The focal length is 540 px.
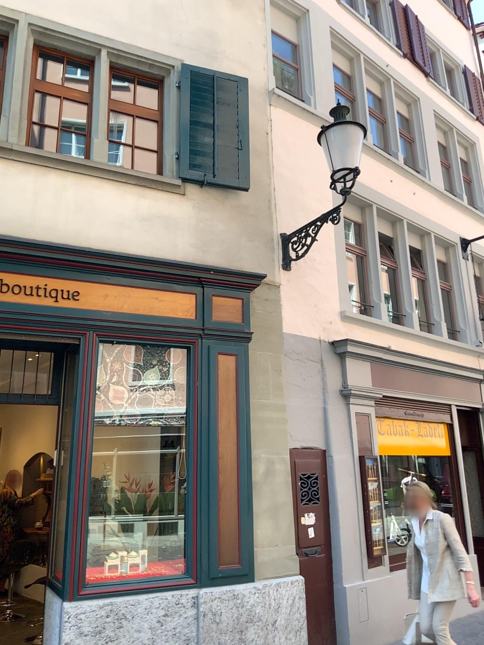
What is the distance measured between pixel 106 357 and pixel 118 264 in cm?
83

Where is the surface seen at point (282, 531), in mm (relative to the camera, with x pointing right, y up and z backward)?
(357, -1918, -4898)

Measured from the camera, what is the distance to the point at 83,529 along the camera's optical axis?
4.21 m

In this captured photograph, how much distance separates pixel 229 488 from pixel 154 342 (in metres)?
1.46

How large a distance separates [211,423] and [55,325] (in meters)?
1.59

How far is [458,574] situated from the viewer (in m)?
4.37

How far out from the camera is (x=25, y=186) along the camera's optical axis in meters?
4.70

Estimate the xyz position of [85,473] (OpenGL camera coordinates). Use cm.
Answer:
(-127, -123, -434)

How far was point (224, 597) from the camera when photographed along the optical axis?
445 centimetres

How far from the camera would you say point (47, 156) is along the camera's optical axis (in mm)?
4848

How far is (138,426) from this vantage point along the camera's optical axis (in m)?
4.84

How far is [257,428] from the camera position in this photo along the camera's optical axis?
4.98 m

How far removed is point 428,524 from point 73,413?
3.09 meters

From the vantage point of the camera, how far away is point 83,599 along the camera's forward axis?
4066 mm

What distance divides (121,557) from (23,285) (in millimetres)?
2464

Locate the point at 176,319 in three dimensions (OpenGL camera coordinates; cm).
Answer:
(-61, 1, -498)

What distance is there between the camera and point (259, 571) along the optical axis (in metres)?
4.66
